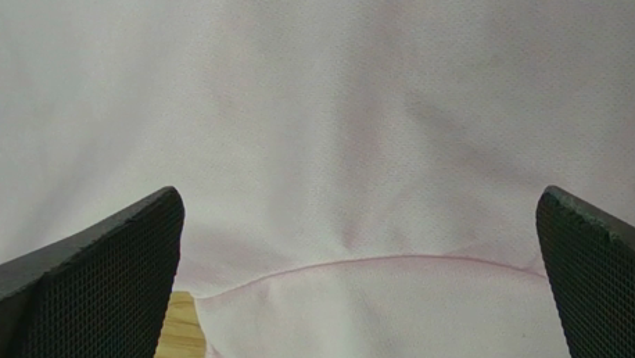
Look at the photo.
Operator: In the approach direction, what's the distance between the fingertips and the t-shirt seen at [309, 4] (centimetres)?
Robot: approx. 9.8 centimetres
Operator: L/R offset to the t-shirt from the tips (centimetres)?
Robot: 2.1 centimetres left
